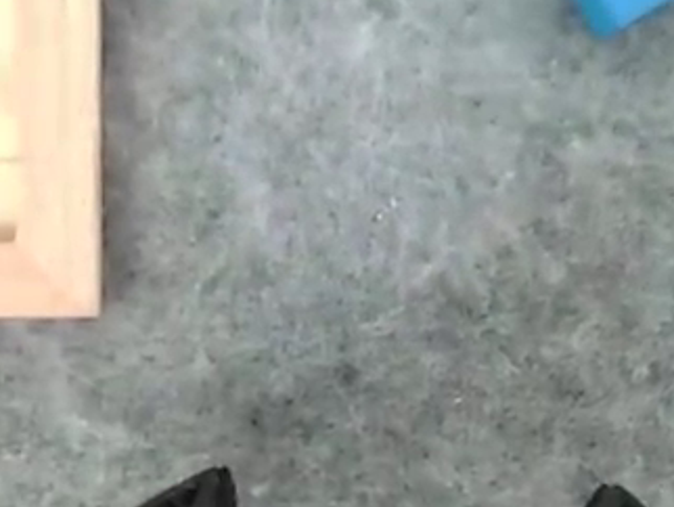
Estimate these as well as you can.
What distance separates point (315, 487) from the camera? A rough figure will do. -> 14 centimeters
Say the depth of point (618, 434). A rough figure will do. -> 15 centimeters
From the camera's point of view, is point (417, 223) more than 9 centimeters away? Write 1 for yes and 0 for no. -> 1
